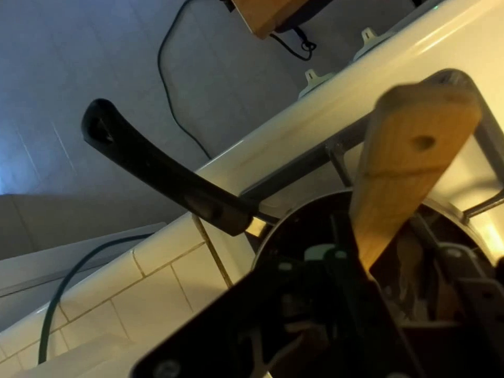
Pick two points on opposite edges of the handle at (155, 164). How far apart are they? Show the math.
True span ≈ 15.3 cm
Edges: (85, 112), (244, 230)
Span in the image = √((244 − 85)² + (230 − 112)²) = 198 px
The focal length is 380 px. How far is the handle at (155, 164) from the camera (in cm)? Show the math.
Depth = focal length × true span / span in the image = 380 × 15.3 / 198 = 29.4 cm
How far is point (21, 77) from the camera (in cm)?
201.1
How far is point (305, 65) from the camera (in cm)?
138.3
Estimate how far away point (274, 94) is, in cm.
144.9
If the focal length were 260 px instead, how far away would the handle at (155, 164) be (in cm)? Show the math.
Depth = focal length × true span / span in the image = 260 × 15.3 / 198 = 20.1 cm
